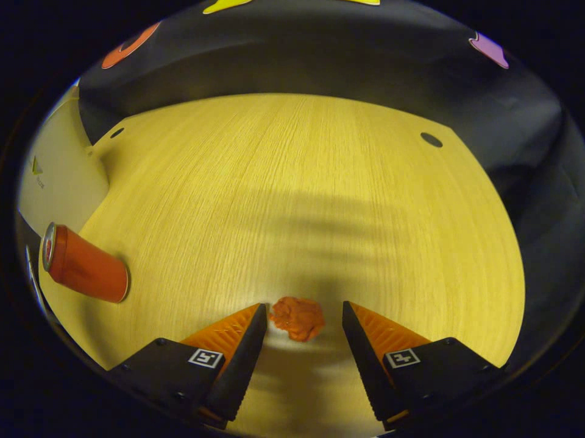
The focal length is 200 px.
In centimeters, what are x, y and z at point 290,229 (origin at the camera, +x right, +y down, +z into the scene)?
(-0.2, 1.1, 18.6)

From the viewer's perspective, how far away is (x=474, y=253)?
0.163 meters

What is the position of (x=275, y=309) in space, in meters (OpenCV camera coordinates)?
(-0.014, 0.081, 0.139)

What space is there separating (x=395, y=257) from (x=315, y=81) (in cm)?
44.0

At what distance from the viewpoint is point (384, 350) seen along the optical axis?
0.070 meters

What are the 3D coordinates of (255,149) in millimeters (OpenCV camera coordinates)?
(-53, -110, 253)

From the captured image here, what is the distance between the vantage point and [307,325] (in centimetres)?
12.9

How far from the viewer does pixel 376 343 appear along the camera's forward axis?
7.8 centimetres

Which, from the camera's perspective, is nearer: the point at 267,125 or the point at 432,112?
the point at 267,125

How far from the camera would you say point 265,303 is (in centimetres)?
14.7

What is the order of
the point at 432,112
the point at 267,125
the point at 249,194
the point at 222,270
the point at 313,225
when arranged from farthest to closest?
the point at 432,112 → the point at 267,125 → the point at 249,194 → the point at 313,225 → the point at 222,270

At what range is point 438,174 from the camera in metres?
0.237

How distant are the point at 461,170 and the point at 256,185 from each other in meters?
0.359

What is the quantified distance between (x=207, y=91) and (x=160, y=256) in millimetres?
478

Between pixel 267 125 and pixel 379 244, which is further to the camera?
pixel 267 125

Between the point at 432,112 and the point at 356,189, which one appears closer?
the point at 356,189

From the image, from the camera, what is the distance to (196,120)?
32.1 centimetres

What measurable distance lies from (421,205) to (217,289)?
246 millimetres

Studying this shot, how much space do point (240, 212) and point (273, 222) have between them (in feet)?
0.122

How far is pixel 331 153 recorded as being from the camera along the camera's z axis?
24.9 centimetres

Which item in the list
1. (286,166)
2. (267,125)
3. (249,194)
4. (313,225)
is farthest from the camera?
(267,125)

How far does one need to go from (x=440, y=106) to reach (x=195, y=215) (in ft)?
1.888

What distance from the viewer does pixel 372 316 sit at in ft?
0.366
